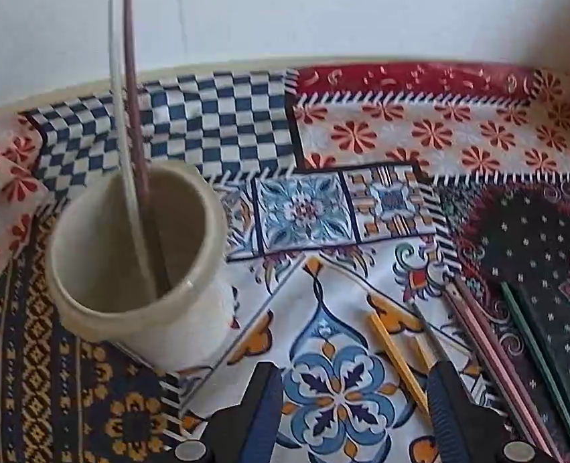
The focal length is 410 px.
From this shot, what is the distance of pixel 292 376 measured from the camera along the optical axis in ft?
0.782

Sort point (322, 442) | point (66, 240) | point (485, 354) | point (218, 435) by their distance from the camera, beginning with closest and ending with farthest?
1. point (218, 435)
2. point (66, 240)
3. point (322, 442)
4. point (485, 354)

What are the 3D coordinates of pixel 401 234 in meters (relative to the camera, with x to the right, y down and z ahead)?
(0.084, 0.002, 0.289)

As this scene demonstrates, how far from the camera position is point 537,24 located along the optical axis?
11.62 inches

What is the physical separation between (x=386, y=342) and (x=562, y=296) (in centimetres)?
15.5

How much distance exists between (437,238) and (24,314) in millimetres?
314

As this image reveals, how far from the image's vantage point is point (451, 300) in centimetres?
26.2

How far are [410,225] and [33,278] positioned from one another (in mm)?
289

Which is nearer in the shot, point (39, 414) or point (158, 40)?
point (39, 414)

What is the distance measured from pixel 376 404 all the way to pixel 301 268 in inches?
4.03

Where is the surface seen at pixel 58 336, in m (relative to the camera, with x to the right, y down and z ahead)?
(-0.160, 0.067, 0.248)

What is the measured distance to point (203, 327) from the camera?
20.4cm

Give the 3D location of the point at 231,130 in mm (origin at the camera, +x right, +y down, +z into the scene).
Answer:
(-48, -87, 347)

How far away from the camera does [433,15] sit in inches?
11.70

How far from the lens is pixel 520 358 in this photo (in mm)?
240

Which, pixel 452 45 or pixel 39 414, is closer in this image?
pixel 39 414

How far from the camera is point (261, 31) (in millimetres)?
304

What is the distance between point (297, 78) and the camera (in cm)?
33.8

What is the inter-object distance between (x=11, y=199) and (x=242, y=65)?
224mm

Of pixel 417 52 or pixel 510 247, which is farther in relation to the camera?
pixel 417 52

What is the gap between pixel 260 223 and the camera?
29.4 cm

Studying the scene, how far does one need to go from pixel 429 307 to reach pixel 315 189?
0.123 m

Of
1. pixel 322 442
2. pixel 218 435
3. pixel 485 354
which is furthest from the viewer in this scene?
pixel 485 354
